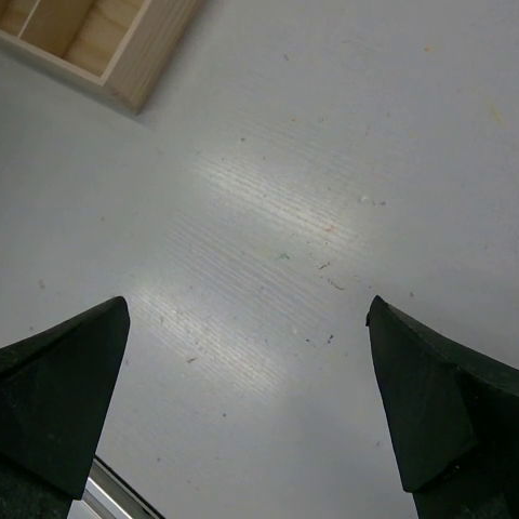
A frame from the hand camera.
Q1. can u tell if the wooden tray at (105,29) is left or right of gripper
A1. left

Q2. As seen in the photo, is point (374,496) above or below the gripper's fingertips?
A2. below

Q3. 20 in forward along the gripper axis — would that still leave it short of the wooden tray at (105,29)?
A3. no

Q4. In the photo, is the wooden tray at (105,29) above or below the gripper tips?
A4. above

